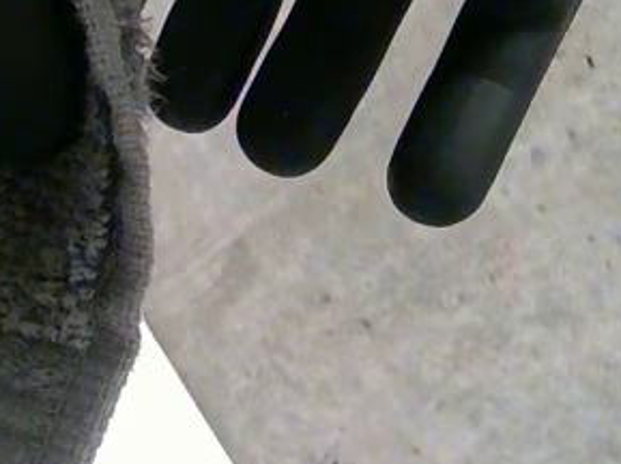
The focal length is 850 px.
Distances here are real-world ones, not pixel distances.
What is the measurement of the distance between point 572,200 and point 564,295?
2.78 inches

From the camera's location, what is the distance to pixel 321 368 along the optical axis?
2.361 feet

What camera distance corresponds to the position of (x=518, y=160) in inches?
26.71

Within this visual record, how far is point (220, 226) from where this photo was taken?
75.4 cm

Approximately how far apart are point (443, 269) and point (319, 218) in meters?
0.11

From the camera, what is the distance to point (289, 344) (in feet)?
2.39

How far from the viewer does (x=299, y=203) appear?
733mm

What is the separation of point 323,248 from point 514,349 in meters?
0.17

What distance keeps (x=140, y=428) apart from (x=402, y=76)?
352 millimetres

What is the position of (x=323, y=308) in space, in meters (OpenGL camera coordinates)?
(0.009, -0.063, -0.721)

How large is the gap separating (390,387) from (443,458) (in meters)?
0.07

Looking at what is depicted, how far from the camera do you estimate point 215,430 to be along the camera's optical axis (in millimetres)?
746

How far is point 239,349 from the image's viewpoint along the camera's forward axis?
744mm

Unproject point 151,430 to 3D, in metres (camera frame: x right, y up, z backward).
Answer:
(-0.124, -0.155, -0.656)

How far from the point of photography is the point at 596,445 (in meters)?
0.65

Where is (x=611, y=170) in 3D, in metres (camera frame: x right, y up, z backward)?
(0.217, 0.046, -0.657)

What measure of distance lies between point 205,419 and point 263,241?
166 millimetres

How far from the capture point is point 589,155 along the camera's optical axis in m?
0.66
